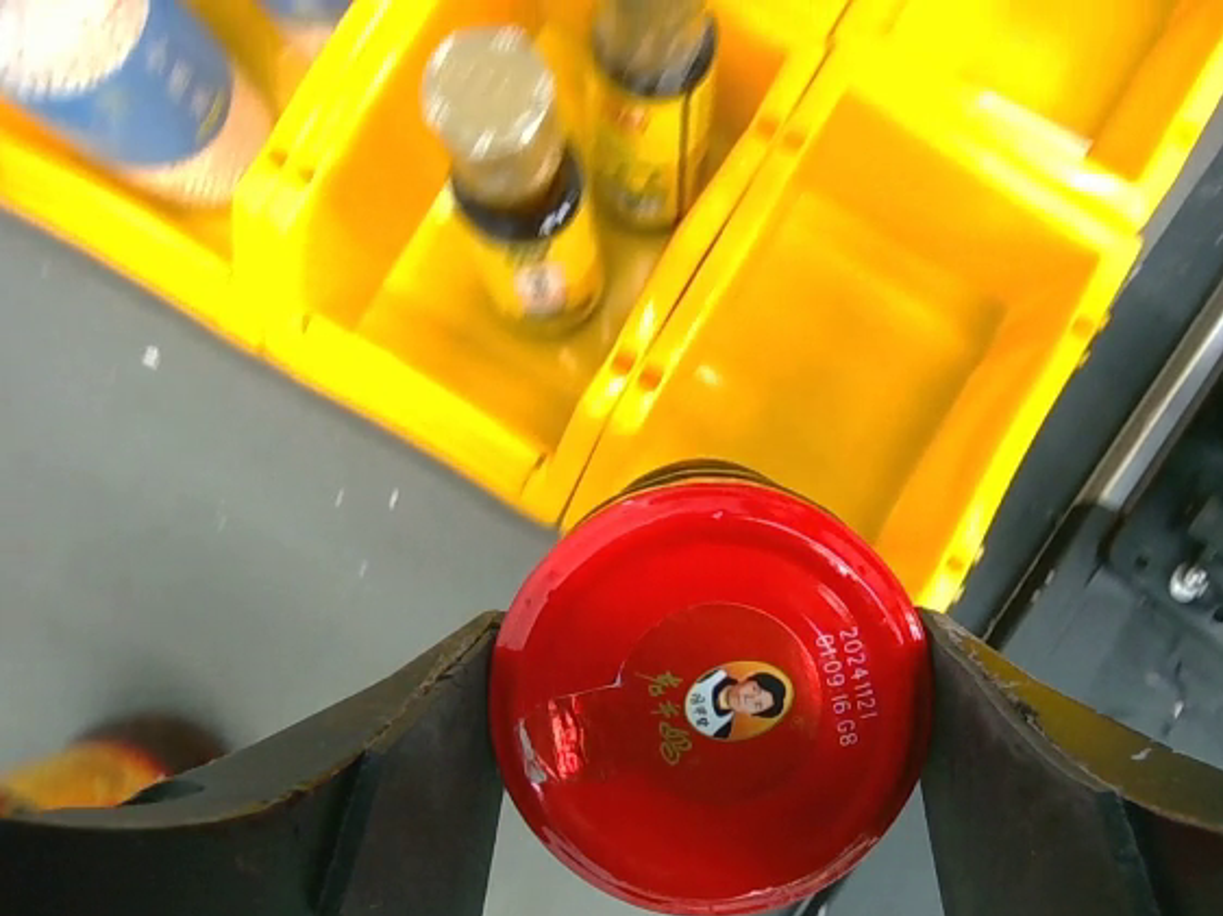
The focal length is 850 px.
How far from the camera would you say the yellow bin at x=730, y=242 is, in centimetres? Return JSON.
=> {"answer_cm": 26.3}
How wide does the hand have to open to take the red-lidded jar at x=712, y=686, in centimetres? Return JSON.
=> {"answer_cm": 6.2}
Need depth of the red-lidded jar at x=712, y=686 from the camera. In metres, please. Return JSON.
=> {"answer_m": 0.119}
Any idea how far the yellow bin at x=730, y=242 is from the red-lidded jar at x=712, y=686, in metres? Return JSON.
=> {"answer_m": 0.181}
